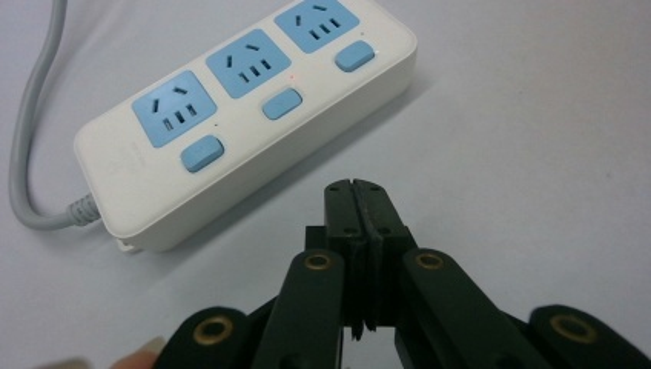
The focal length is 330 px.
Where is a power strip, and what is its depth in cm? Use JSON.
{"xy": [186, 148], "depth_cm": 14.7}
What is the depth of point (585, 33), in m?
0.19
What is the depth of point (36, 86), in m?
0.21
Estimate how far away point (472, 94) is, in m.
0.18
